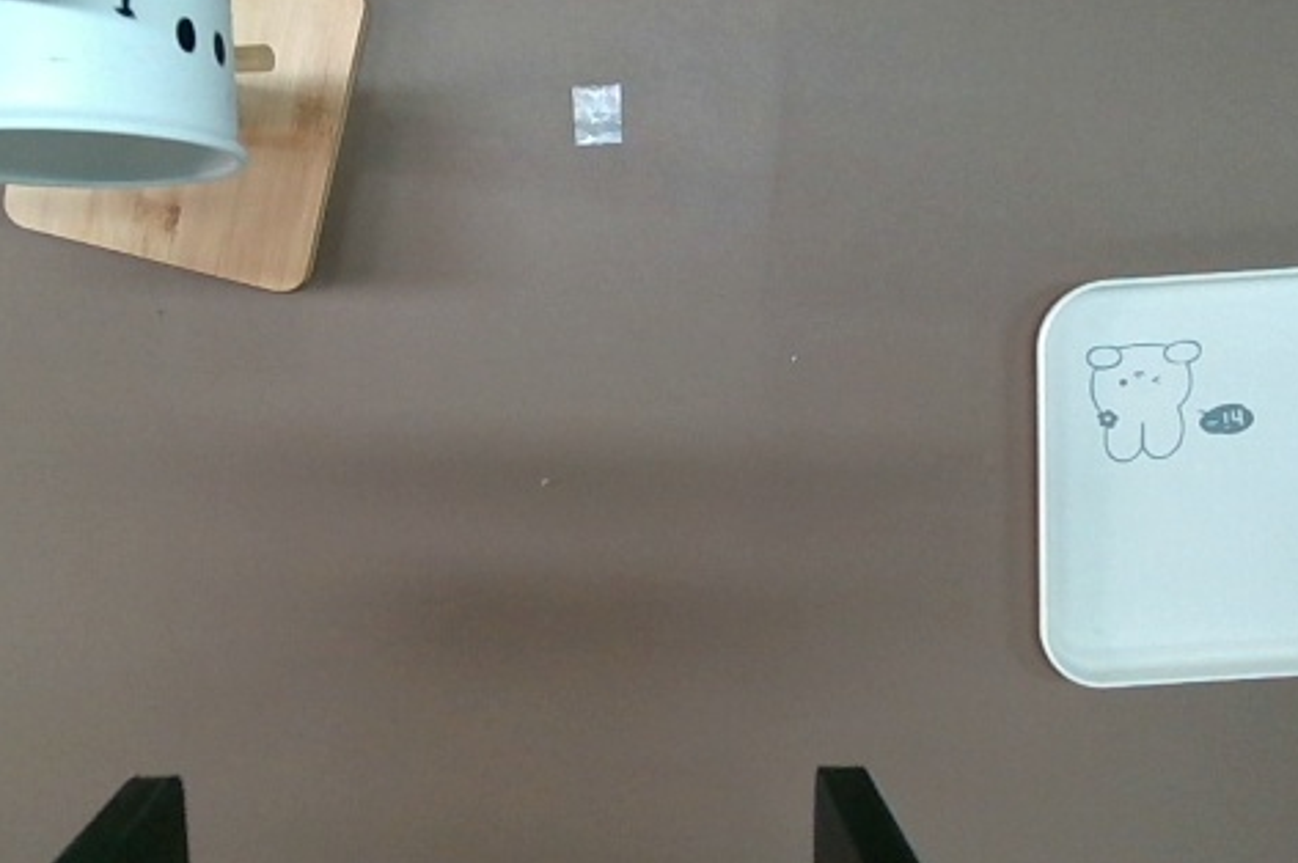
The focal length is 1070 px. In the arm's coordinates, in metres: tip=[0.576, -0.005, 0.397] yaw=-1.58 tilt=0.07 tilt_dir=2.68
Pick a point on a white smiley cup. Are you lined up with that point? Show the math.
White smiley cup: pixel (56, 53)
Going straight down, the gripper lands at: (580, 396)
Error right in the image ≈ -0.119 m
Error up in the image ≈ 0.133 m
Image right, in the arm's axes = (cos(yaw), sin(yaw)) = (cos(-1.58), sin(-1.58)) = (-0.009, -1.000)
Image up, in the arm's axes = (-sin(yaw), cos(yaw)) = (1.000, -0.009)
Move = error right × image right + error up × image up = -0.119 × (-0.009, -1.000) + 0.133 × (1.000, -0.009) = (0.134, 0.118) m
Target = tip + move = (0.576, -0.005) + (0.134, 0.118) = (0.710, 0.113) m
Length of the move = √(0.134² + 0.118²) = 0.179 m
Lined up (within 0.02 m)? 0.179 ≥ 0.02, so no
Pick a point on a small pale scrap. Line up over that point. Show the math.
Small pale scrap: pixel (595, 100)
Going straight down, the gripper lands at: (580, 396)
Error right in the image ≈ 0.011 m
Error up in the image ≈ 0.153 m
Image right, in the arm's axes = (cos(yaw), sin(yaw)) = (cos(-1.58), sin(-1.58)) = (-0.009, -1.000)
Image up, in the arm's axes = (-sin(yaw), cos(yaw)) = (1.000, -0.009)
Move = error right × image right + error up × image up = 0.011 × (-0.009, -1.000) + 0.153 × (1.000, -0.009) = (0.153, -0.012) m
Target = tip + move = (0.576, -0.005) + (0.153, -0.012) = (0.729, -0.017) m
Length of the move = √(0.153² + (-0.012)²) = 0.153 m
Lined up before moving (within 0.02 m)? 0.153 ≥ 0.02, so no
